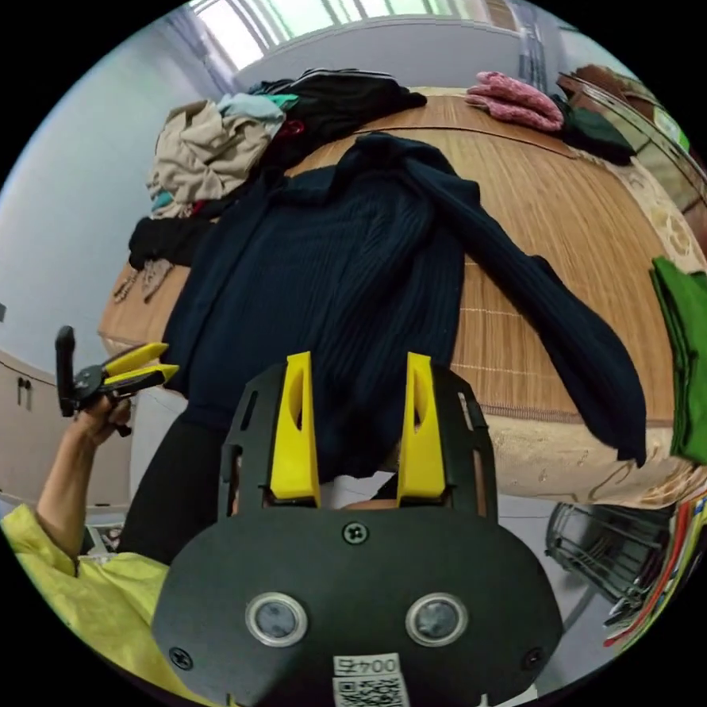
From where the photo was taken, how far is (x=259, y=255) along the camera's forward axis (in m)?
0.37

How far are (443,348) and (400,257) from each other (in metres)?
0.12

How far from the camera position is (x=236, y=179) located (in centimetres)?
48.4

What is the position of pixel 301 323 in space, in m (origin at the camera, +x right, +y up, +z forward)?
(-0.070, 0.041, 0.289)

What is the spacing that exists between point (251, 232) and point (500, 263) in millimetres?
469

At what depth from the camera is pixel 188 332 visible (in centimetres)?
35.8

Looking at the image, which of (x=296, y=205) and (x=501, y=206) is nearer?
(x=501, y=206)

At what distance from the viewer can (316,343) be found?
26.9cm

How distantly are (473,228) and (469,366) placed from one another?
175mm

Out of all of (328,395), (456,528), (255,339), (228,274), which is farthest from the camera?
(228,274)

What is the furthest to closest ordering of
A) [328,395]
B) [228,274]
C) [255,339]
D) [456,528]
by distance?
[228,274], [255,339], [328,395], [456,528]

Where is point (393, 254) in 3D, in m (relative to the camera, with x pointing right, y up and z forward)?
(0.048, 0.121, 0.252)

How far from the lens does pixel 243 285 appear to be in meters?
0.36

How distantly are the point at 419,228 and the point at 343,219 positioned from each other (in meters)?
0.15

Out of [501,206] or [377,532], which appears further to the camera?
[501,206]

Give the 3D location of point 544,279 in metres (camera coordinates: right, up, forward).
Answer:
(0.210, 0.084, 0.180)

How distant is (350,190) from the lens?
369 mm

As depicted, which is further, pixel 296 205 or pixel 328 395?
pixel 296 205

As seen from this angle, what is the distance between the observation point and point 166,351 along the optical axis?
1.207 ft

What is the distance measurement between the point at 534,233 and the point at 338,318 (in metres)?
0.35

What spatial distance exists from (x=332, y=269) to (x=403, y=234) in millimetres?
112

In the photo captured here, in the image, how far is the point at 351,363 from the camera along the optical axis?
25.1cm

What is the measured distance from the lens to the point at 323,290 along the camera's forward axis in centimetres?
29.7
